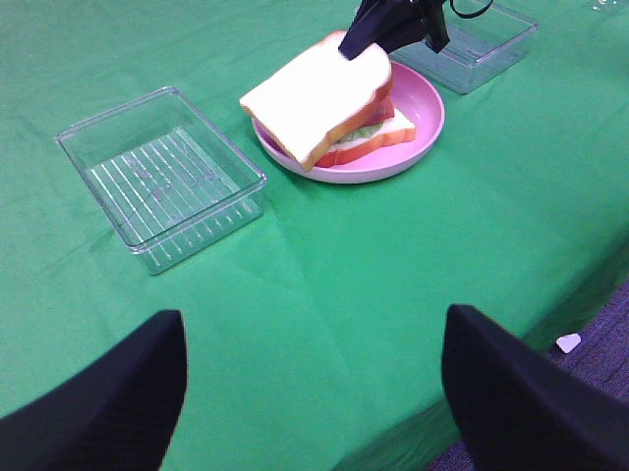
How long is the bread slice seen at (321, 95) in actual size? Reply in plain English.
About 133 millimeters, I think.
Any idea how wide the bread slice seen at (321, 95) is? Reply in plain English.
Somewhere near 95 millimeters.
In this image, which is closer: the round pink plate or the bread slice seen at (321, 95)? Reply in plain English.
Looks like the bread slice.
